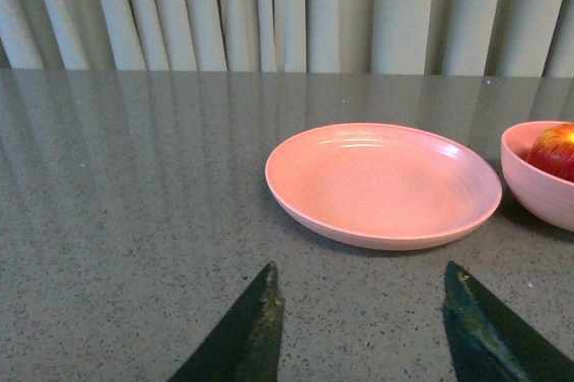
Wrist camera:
Relative to where the hand is now, is the plate near column 388, row 186 left or right? -> right
Depth to the plate near column 388, row 186, please. Round it. -> approximately 36 cm
